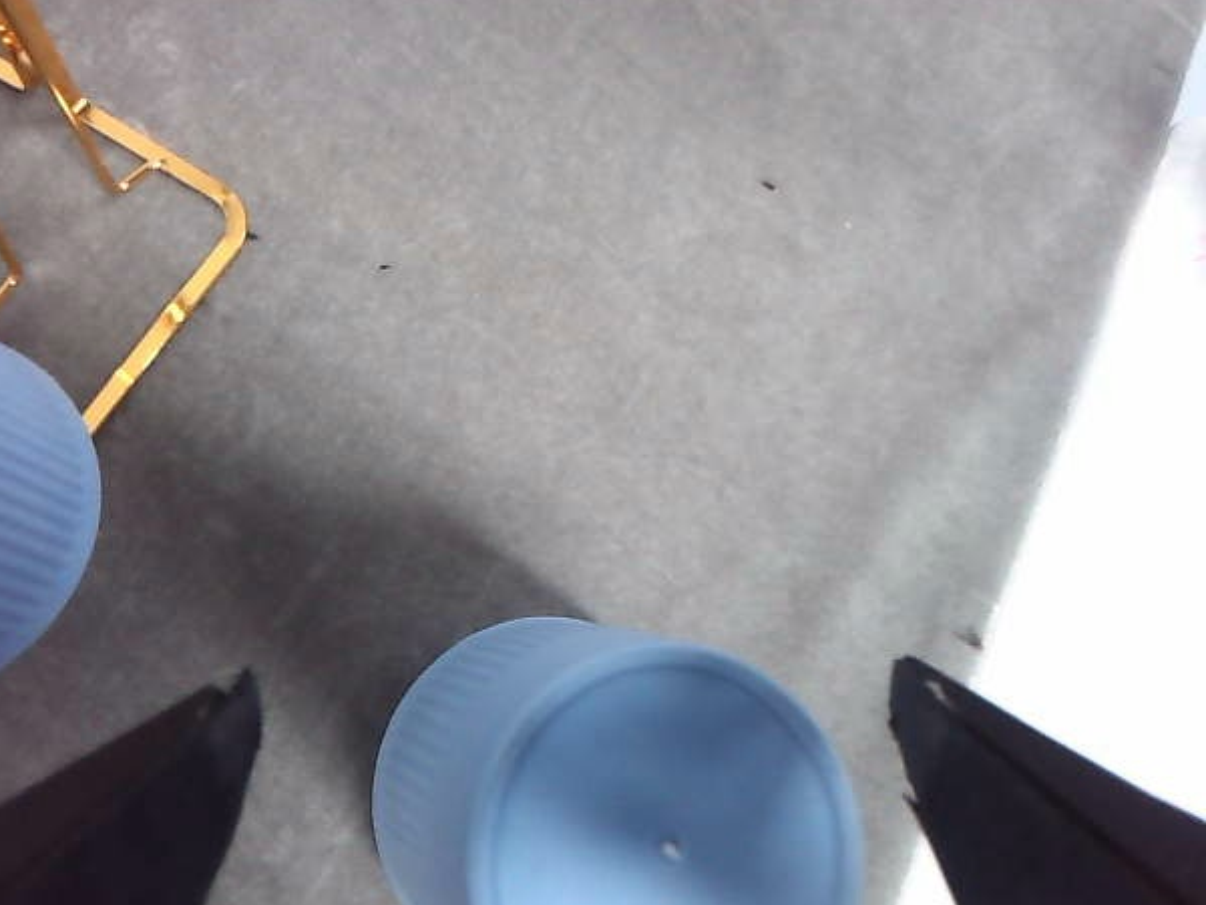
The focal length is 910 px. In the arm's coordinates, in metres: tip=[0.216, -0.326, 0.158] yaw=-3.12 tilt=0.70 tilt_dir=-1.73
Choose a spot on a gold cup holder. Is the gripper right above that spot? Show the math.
Gold cup holder: at (175, 314)
Where the gripper would land: (582, 693)
Error right in the picture ≈ -0.097 m
Error up in the picture ≈ 0.115 m
Picture right, in the arm's axes = (cos(yaw), sin(yaw)) = (cos(-3.12), sin(-3.12)) = (-1.000, -0.022)
Picture up, in the arm's axes = (-sin(yaw), cos(yaw)) = (0.022, -1.000)
Move = error right × picture right + error up × picture up = -0.097 × (-1.000, -0.022) + 0.115 × (0.022, -1.000) = (0.100, -0.113) m
New position = tip + move = (0.216, -0.326) + (0.100, -0.113) = (0.316, -0.439) m
Length of the move = √(0.100² + (-0.113)²) = 0.151 m
Lined up (within 0.02 m)? 0.151 ≥ 0.02, so no
